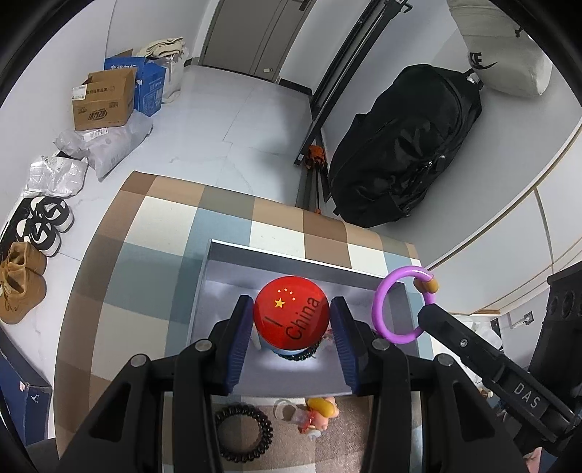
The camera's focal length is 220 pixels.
The camera sees the round red badge at (291, 315) at a depth of 4 inches.
Checking the checked cloth at (164, 226) against the grey open box at (255, 253), the one with less depth is the grey open box.
Looking through the camera, the small pink figure charm at (320, 411) is about 6 inches away.
Depth comparison of pixel (206, 301) and the large black bag at (404, 146): the farther is the large black bag at (404, 146).
